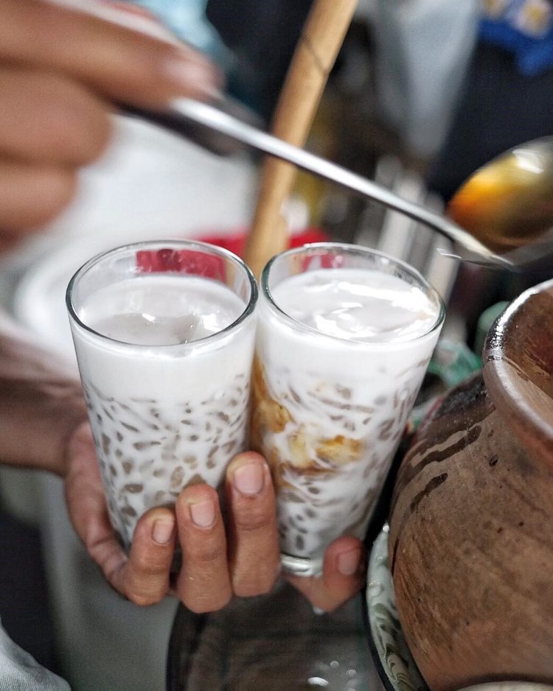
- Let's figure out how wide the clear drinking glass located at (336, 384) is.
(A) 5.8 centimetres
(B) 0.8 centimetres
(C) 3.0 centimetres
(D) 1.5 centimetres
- (A) 5.8 centimetres
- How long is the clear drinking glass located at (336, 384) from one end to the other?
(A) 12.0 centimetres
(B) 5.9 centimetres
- (A) 12.0 centimetres
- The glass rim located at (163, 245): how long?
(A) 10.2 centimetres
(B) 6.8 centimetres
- (B) 6.8 centimetres
